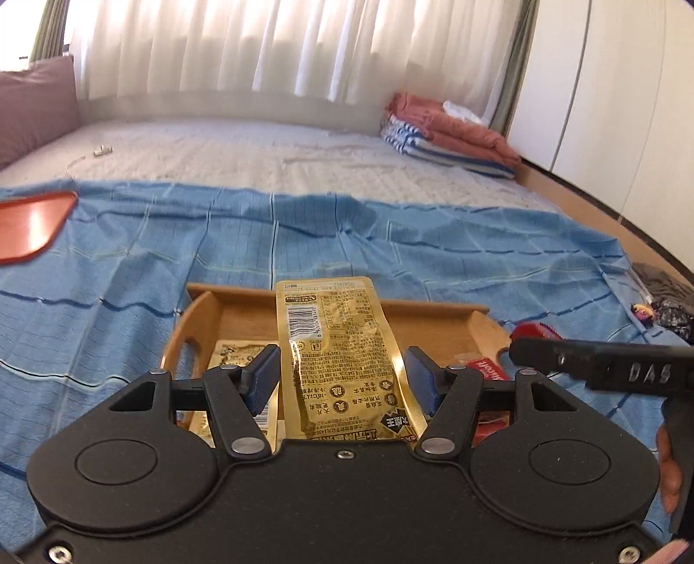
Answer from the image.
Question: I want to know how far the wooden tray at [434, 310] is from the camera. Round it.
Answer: ~39 cm

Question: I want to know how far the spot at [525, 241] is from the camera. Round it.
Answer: ~70 cm

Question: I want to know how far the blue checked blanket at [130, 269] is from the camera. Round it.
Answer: ~33 cm

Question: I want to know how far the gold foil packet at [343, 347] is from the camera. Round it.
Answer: ~16 cm

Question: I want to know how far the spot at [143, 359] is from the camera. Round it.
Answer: ~24 cm

